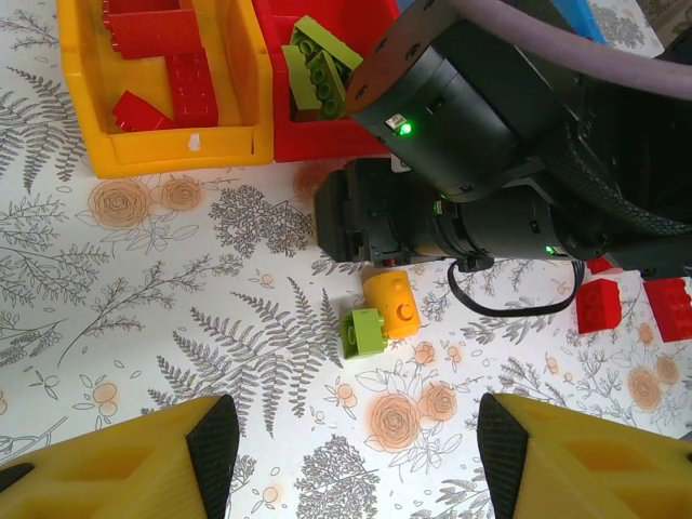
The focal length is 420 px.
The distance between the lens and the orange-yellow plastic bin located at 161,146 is twenty-eight centimetres.
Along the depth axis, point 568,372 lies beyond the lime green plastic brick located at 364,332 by eight centimetres.
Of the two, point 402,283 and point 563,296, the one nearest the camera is point 402,283.
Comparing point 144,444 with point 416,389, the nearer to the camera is point 144,444.
